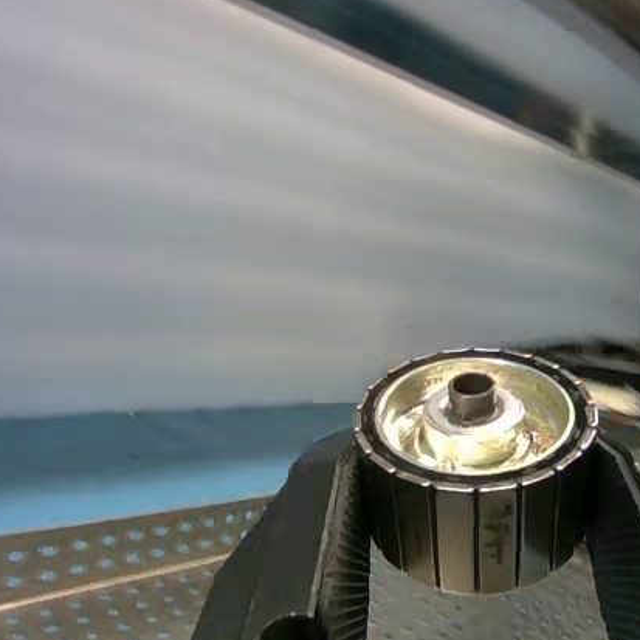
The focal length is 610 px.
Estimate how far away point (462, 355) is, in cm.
10.8
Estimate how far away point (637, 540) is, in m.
0.072
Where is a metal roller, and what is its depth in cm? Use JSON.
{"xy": [476, 437], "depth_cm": 8.5}
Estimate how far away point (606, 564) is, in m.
0.083
